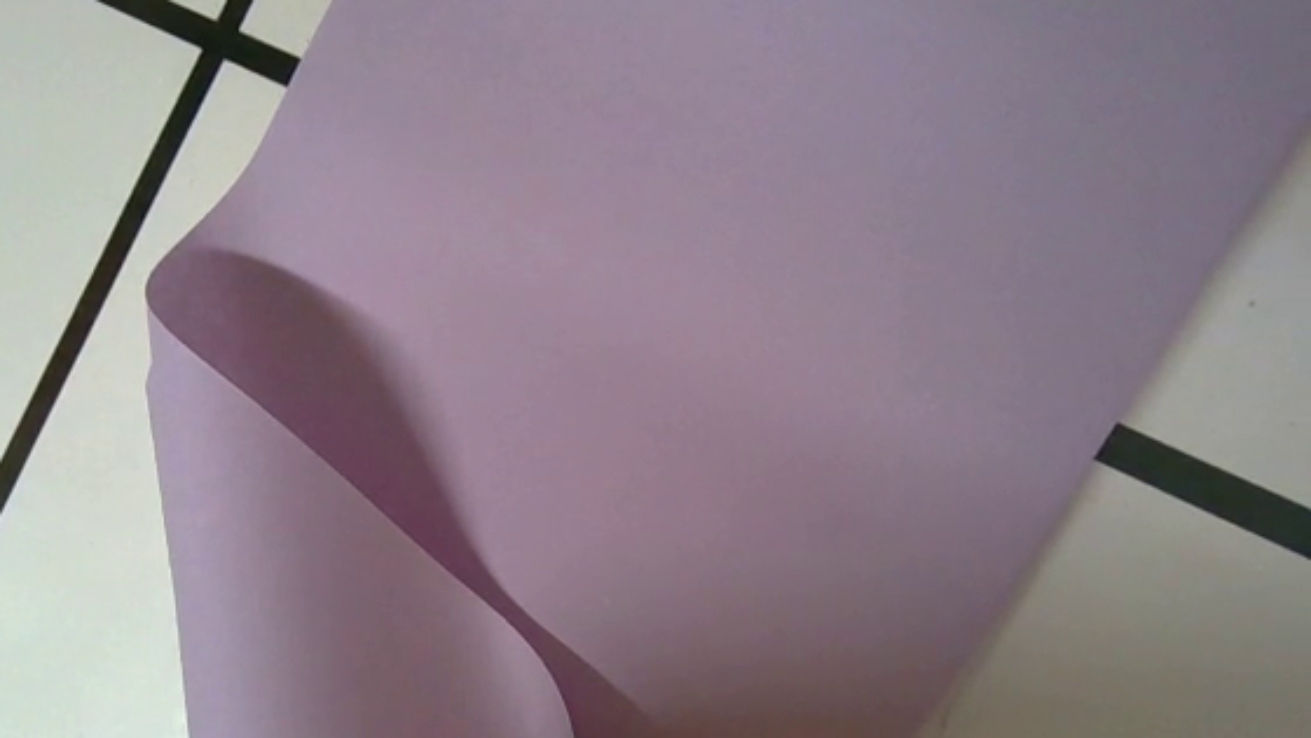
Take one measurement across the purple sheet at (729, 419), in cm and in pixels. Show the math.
Actual size ≈ 10.7 cm
Edge pixels: (153, 419), (1115, 419)
Apparent size = 1115 − 153 = 962 px
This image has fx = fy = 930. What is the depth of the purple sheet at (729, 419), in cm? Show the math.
Depth = focal length × actual size ÷ apparent size = 930 × 10.7 ÷ 962 = 10.3 cm
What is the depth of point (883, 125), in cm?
9.3
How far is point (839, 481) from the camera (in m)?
0.092
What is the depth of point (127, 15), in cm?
12.3
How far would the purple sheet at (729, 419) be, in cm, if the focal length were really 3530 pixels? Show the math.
Depth = focal length × actual size ÷ apparent size = 3530 × 10.7 ÷ 962 = 39.3 cm
